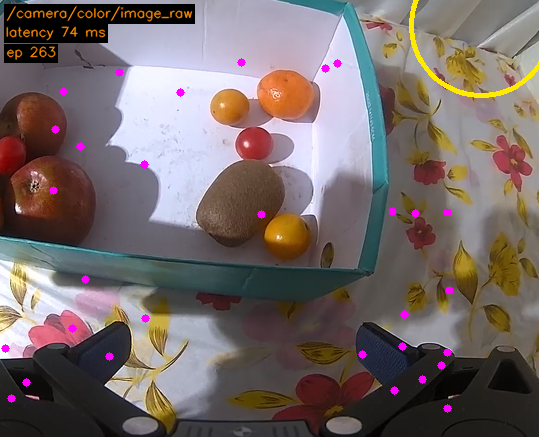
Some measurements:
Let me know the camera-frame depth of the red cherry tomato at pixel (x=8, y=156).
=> Roughly 18.5 cm.
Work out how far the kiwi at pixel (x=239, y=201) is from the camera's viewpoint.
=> It's roughly 23.2 cm from the lens.
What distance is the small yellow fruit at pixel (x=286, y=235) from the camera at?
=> About 23.7 cm.
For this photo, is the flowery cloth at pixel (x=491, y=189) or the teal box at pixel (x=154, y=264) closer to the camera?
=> It's the teal box.
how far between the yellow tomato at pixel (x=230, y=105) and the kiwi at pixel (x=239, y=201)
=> Close to 8.8 cm.
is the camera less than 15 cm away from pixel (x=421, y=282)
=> No
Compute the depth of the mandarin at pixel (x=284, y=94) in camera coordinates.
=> Maybe 27.3 cm.
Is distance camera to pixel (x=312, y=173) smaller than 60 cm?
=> Yes
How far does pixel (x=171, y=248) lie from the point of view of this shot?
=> About 24.6 cm.
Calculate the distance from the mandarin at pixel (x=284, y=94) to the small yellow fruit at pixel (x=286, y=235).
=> Close to 12.0 cm.
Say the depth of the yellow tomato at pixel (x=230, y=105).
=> Approximately 26.7 cm.
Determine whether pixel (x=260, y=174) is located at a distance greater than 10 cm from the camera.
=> Yes
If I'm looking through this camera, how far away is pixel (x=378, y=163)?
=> That's 17.8 cm.
